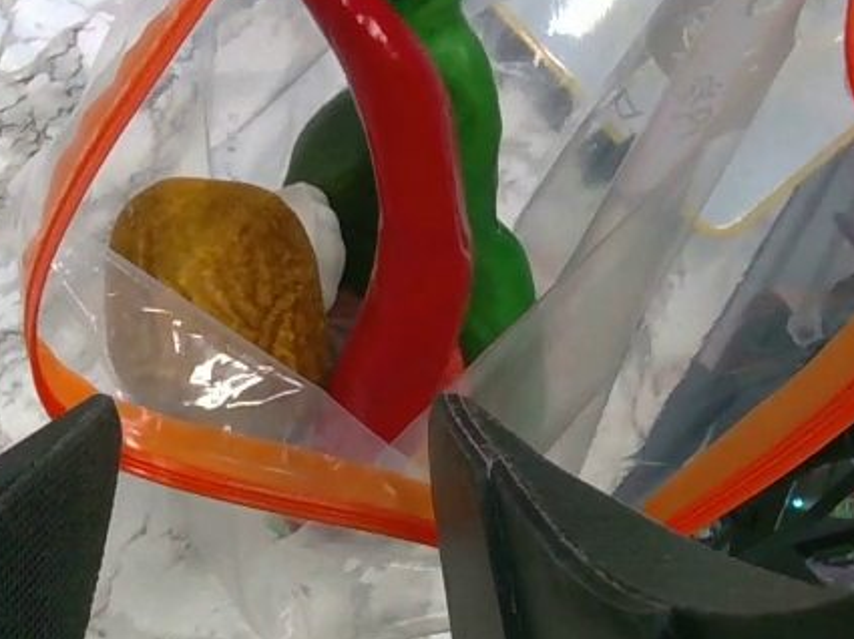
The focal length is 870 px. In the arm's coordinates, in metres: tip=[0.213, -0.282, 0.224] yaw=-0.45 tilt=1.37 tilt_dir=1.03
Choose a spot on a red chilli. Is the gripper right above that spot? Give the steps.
Red chilli: at (398, 352)
Going straight down, the gripper lands at: (242, 439)
Gap right in the image ~ 0.027 m
Gap up in the image ~ 0.018 m
Image right, in the arm's axes = (cos(yaw), sin(yaw)) = (cos(-0.45), sin(-0.45)) = (0.900, -0.435)
Image up, in the arm's axes = (-sin(yaw), cos(yaw)) = (0.435, 0.900)
Move = gap right * image right + gap up * image up = 0.027 * (0.900, -0.435) + 0.018 * (0.435, 0.900) = (0.032, 0.004) m
New position = tip + move = (0.213, -0.282) + (0.032, 0.004) = (0.245, -0.278) m
Distance to move = sqrt(0.032**2 + 0.004**2) = 0.032 m
Lined up (within 0.02 m)? 0.032 >= 0.02, so no
